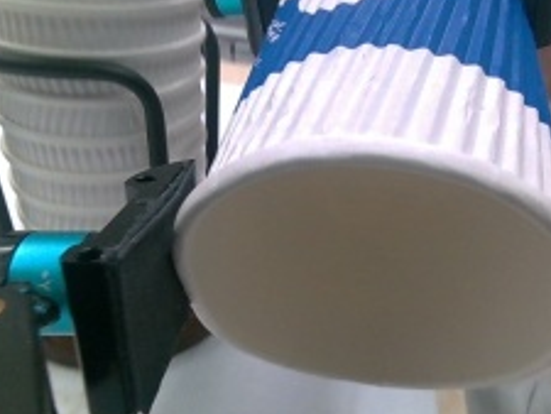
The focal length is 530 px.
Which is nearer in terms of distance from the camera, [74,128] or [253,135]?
[253,135]

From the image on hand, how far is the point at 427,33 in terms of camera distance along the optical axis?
0.081 meters

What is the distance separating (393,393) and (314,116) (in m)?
0.184

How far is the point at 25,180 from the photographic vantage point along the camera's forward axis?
0.202m

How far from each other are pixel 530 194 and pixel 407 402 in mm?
177

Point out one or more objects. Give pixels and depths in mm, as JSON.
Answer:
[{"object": "cup", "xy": [390, 216], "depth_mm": 72}]

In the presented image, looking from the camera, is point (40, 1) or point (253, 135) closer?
point (253, 135)

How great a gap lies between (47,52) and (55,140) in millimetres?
30

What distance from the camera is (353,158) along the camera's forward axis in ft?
0.216

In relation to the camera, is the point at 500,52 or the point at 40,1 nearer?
the point at 500,52

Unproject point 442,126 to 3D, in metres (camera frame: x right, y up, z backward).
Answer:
(0.022, 0.010, -0.067)

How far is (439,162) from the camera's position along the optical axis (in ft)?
0.209

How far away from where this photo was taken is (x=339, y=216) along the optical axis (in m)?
0.074

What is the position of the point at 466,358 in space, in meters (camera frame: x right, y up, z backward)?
(0.032, -0.026, -0.088)

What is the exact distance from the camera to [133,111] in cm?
18.3

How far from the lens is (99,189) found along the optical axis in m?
0.197

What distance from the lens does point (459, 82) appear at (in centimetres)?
7.3
